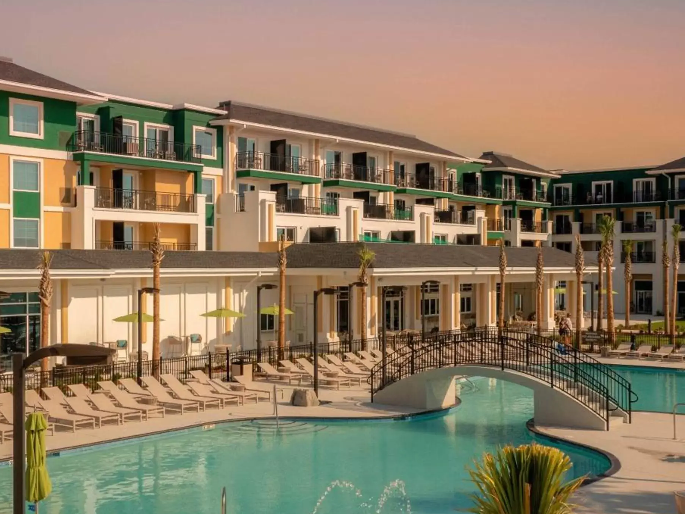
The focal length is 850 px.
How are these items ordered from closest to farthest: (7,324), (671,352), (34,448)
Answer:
(34,448) < (7,324) < (671,352)

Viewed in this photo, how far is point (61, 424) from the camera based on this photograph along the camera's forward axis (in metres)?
23.3

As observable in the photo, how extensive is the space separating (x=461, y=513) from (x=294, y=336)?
27115 millimetres

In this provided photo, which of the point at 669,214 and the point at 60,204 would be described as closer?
the point at 60,204

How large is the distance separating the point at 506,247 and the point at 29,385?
34.1 m

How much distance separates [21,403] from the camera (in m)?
8.90

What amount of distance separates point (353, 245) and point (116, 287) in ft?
38.6

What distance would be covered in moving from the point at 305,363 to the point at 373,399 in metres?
6.01

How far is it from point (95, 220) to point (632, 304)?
143ft

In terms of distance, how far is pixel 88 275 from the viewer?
32.0m

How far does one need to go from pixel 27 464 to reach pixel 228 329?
26.9 metres

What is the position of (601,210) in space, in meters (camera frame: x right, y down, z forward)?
(20.86, -3.72, 68.48)

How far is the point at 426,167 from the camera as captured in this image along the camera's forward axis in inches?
2341

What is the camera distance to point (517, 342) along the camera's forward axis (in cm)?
2429

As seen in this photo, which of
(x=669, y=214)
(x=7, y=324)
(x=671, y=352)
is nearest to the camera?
(x=7, y=324)

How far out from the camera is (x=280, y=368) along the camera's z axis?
1282 inches

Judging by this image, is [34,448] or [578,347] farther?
[578,347]

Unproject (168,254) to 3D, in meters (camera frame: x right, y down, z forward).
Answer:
(-7.42, -0.09, 36.03)

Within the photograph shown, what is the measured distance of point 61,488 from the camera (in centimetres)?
1819

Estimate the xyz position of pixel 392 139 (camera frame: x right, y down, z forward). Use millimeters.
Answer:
(3368, -7934, 57234)

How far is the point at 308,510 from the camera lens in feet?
54.9

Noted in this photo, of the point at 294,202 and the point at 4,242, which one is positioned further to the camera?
the point at 294,202

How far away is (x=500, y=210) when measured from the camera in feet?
217
